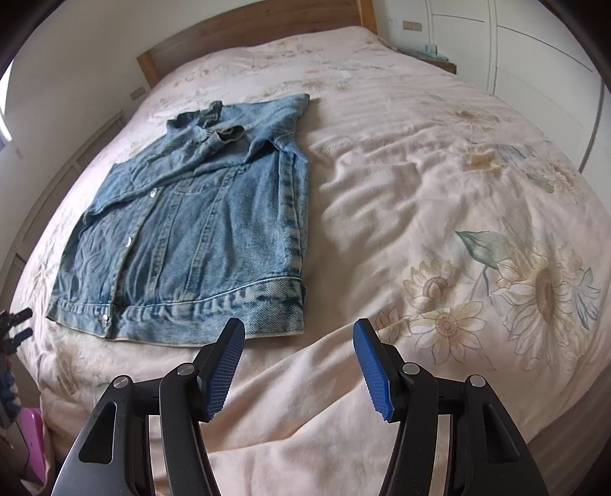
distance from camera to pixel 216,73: 0.87 metres
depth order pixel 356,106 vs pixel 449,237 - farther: Pixel 356,106
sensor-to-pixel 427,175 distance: 0.23 metres
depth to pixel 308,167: 0.26 metres
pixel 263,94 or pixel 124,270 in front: Pixel 124,270
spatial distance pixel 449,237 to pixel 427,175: 0.09 metres
